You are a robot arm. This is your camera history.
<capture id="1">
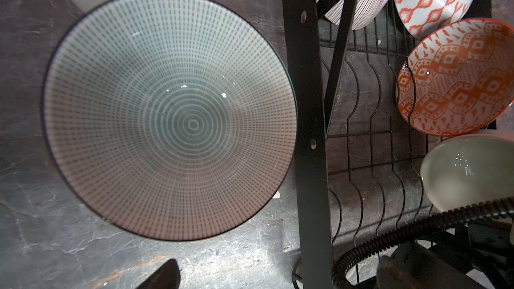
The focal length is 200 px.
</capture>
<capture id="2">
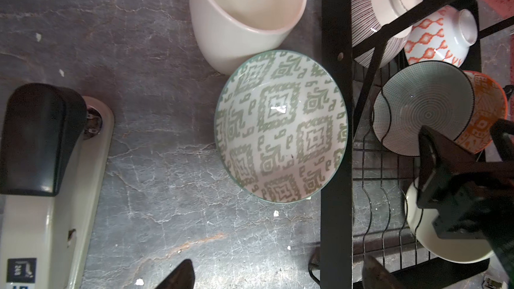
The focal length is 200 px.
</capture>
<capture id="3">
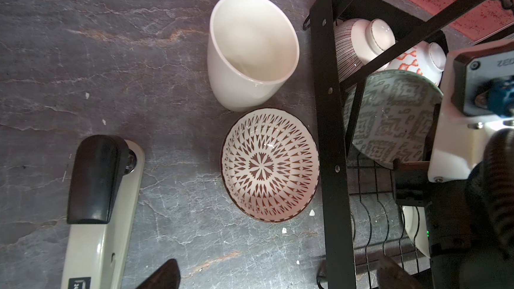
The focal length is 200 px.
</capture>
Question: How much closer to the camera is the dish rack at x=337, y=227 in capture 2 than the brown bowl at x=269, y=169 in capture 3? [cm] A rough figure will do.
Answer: 5

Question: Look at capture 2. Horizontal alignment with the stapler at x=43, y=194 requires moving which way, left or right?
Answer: left

